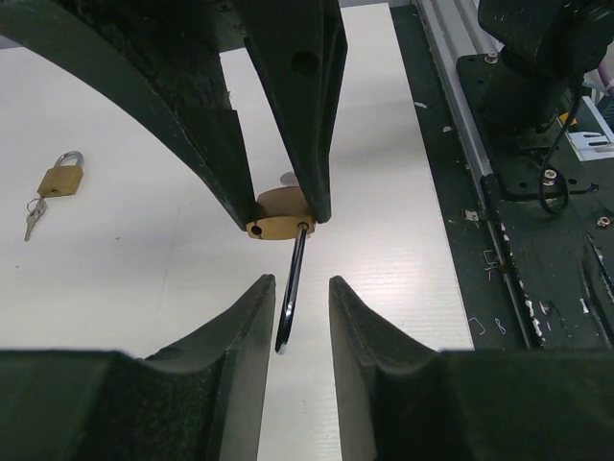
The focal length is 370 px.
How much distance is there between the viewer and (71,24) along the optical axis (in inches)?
3.33

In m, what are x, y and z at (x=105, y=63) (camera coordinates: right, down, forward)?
(-0.054, -0.045, 0.097)

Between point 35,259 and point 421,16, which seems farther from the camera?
point 421,16

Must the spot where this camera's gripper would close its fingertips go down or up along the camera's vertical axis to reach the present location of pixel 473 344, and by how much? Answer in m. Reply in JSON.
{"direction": "down", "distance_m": 0.062}

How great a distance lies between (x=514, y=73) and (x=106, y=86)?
12.57 inches

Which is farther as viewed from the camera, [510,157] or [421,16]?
[421,16]

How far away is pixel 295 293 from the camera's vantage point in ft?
0.431

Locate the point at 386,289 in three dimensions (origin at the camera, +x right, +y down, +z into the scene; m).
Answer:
(0.059, 0.041, 0.289)

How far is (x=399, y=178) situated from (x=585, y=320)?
0.180 meters

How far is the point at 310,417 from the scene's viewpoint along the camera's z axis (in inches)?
9.67

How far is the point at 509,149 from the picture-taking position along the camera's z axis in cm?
33.5

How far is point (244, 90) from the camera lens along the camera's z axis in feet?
1.447

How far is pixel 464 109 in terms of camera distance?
0.384 meters

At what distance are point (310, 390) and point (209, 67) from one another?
8.17 inches

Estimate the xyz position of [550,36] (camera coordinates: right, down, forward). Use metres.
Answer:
(0.163, -0.135, 0.250)

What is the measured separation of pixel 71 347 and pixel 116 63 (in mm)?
272

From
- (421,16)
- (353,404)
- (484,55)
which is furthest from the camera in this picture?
(421,16)

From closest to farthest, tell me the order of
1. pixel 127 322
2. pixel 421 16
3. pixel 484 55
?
pixel 127 322, pixel 484 55, pixel 421 16

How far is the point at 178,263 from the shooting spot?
32.2 centimetres

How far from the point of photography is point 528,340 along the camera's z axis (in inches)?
10.66

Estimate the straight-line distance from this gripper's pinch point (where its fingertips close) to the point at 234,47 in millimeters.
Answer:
102

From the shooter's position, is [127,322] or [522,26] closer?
[522,26]

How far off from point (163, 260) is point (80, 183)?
0.495 ft

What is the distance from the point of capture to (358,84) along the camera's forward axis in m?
0.424

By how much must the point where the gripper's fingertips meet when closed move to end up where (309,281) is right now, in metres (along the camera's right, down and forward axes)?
(0.004, 0.018, 0.150)

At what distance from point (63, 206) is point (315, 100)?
0.361 meters

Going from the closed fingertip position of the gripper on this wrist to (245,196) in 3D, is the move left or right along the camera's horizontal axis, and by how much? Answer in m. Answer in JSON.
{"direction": "left", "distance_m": 0.024}
